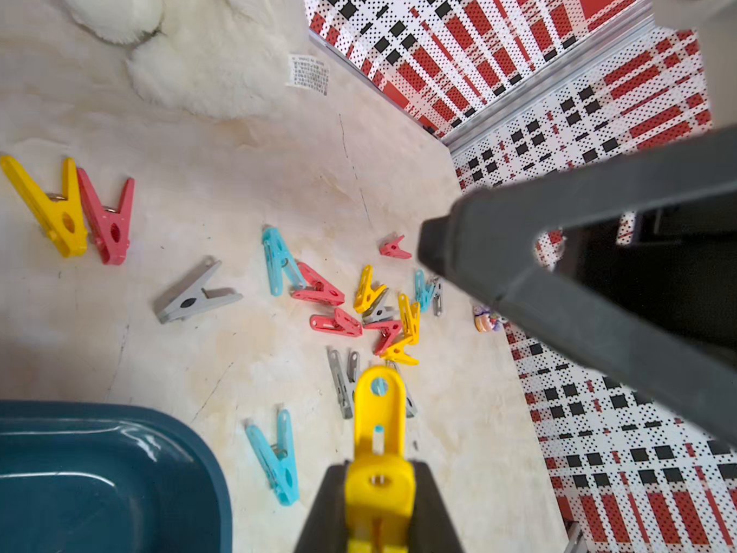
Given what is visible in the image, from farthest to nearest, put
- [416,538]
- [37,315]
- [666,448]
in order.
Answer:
1. [666,448]
2. [37,315]
3. [416,538]

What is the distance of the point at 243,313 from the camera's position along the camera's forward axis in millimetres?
274

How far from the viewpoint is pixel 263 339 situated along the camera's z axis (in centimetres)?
27.9

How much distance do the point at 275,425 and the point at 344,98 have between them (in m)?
0.413

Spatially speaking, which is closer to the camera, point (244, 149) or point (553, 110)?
point (244, 149)

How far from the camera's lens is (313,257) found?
0.351 meters

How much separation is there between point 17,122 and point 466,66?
0.662 m

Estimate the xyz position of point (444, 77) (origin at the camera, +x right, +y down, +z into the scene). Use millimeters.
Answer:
(143, -350, 685)

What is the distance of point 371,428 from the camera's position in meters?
0.086

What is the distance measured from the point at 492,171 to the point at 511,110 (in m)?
0.120

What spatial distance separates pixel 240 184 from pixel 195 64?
0.282 ft

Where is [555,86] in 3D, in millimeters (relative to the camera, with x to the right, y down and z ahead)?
(367, -349, 710)

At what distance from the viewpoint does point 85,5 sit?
21.9 centimetres

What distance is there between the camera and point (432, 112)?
2.476 ft

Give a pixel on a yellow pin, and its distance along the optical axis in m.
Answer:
(378, 422), 0.086 m

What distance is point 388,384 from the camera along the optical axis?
0.087 metres

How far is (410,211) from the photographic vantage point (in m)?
0.542

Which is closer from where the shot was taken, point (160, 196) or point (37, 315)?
point (37, 315)
